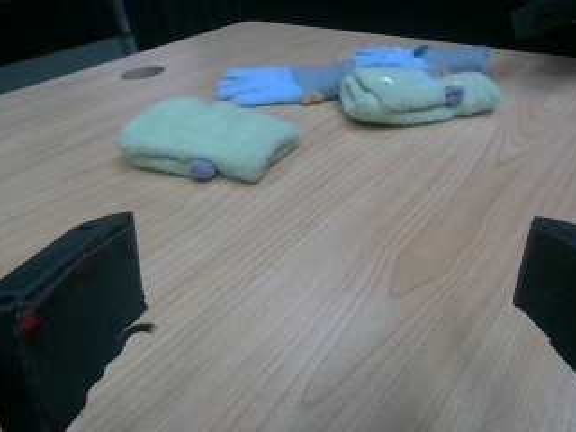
Q: How far back from the lens is the light green mitten at <195, 139>?
A) 6.6 centimeters
B) 3.4 centimeters
C) 13.0 centimeters
D) 25.2 centimeters
A: D
Q: I need the length of the light green mitten at <195, 139>.
A) 11.0 centimeters
B) 51.3 centimeters
C) 23.8 centimeters
D) 5.1 centimeters
A: A
